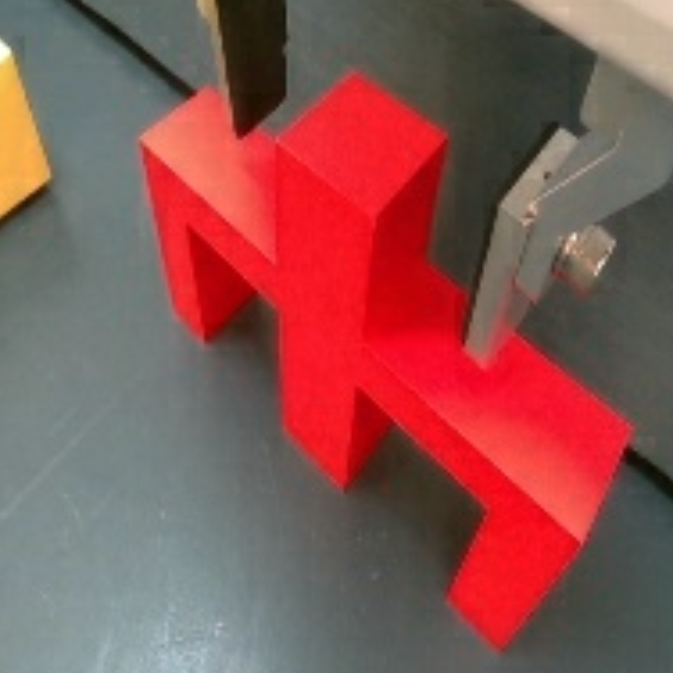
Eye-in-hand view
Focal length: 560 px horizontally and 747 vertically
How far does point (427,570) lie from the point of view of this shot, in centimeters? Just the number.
18.9
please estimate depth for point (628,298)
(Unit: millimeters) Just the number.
204
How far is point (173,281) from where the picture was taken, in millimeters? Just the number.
217
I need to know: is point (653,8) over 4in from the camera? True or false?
false
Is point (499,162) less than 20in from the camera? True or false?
true
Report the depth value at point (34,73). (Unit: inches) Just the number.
11.9
